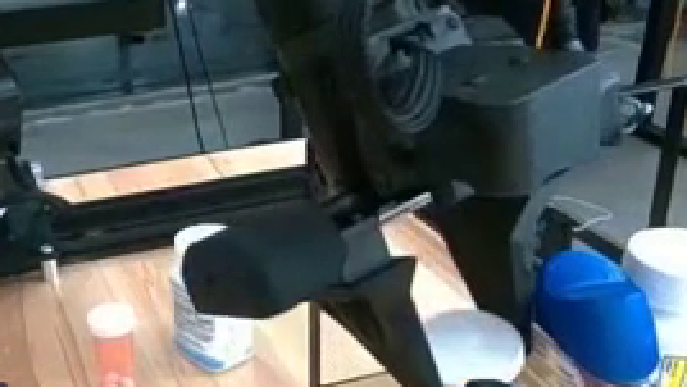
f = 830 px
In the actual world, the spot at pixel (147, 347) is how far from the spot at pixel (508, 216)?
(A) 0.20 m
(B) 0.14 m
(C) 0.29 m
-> (C)
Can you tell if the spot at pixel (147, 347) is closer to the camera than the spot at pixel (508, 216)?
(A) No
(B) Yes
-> (A)
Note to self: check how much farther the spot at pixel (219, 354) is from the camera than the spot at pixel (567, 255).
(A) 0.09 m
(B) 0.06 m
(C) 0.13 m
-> (C)
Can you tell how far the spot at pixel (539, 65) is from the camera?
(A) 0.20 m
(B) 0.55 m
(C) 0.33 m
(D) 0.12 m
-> (C)
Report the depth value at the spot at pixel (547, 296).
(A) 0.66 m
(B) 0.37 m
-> (B)
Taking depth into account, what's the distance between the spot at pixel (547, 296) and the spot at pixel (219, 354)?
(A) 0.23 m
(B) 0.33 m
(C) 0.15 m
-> (A)
